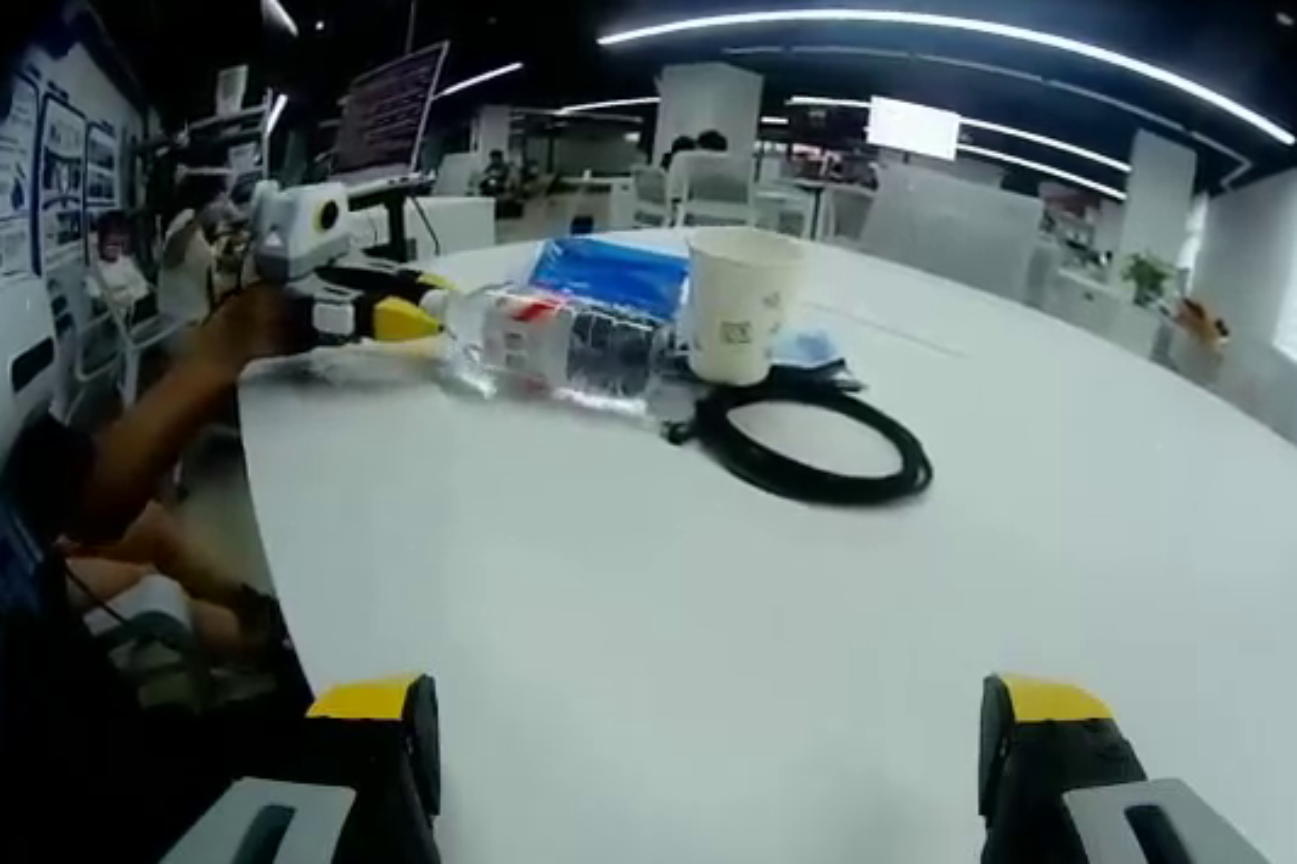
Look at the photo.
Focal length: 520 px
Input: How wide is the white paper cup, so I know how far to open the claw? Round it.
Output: 6 cm
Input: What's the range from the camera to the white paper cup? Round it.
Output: 27 cm
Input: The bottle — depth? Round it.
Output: 30 cm
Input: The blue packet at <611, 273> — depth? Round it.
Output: 37 cm
